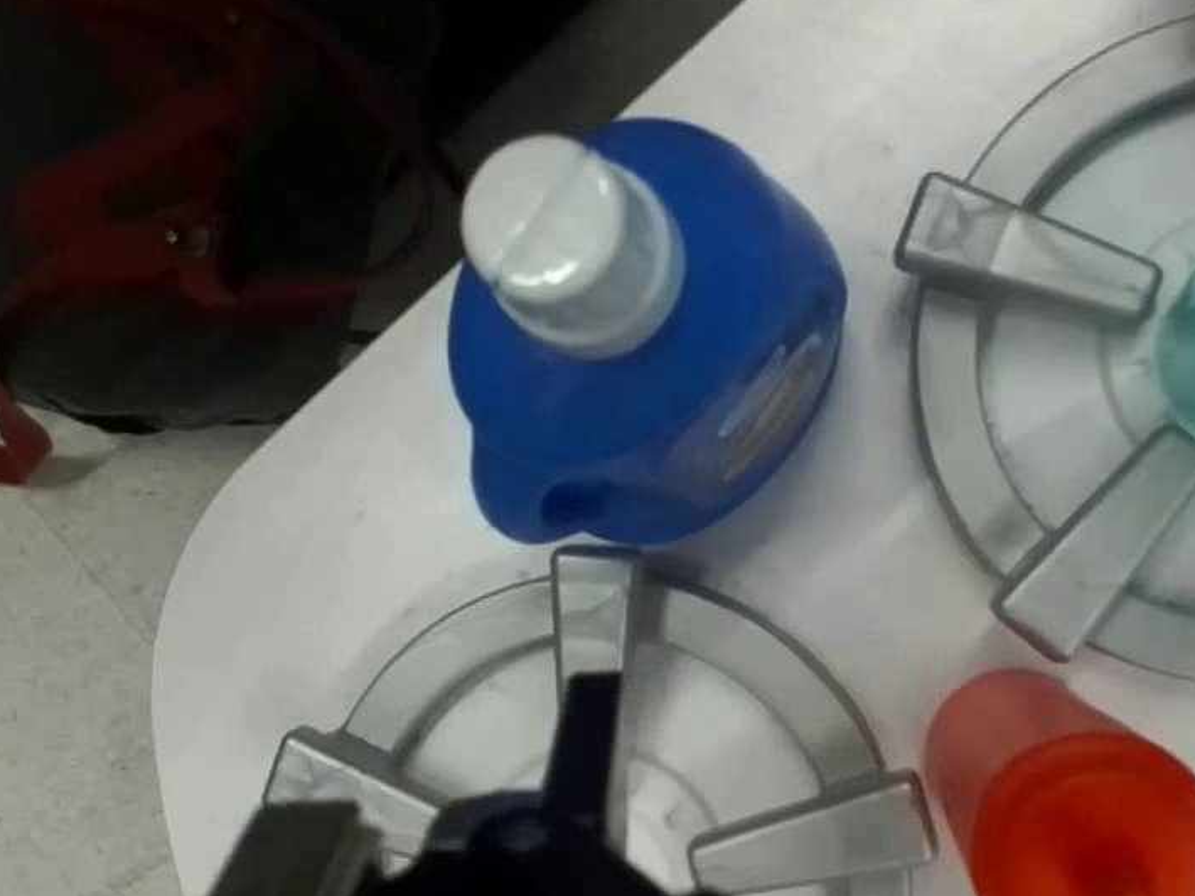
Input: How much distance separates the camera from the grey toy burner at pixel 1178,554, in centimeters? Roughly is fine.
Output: 24
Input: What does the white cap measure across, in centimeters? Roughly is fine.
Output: 3
